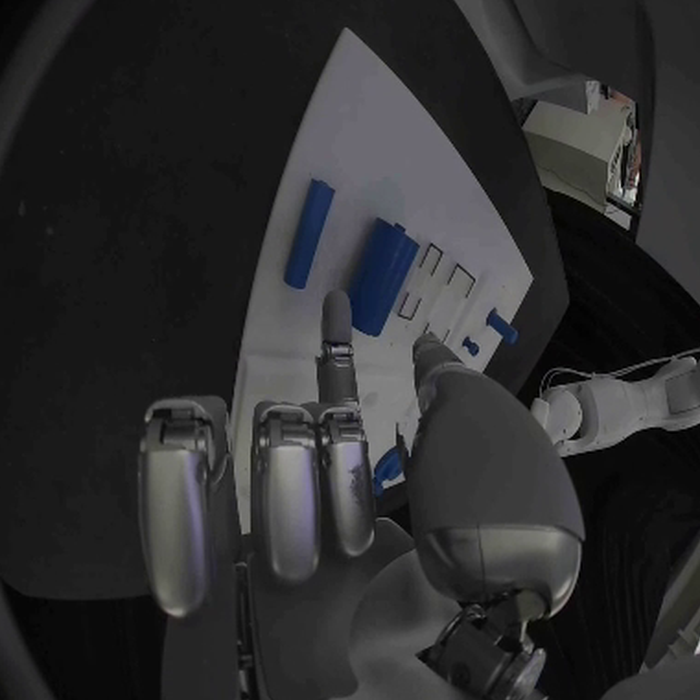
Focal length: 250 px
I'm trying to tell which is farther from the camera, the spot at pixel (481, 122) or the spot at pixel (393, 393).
The spot at pixel (393, 393)

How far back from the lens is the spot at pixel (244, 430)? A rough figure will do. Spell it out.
Eighteen centimetres

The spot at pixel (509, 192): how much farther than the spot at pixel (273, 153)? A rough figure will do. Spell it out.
Ten centimetres

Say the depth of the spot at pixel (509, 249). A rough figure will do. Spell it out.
Twenty-six centimetres

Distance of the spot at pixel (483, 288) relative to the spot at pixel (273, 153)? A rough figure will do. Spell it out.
Twenty-four centimetres

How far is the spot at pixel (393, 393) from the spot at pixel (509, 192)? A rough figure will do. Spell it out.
Twenty-two centimetres

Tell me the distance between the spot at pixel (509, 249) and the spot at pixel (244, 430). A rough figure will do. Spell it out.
Thirty-three centimetres

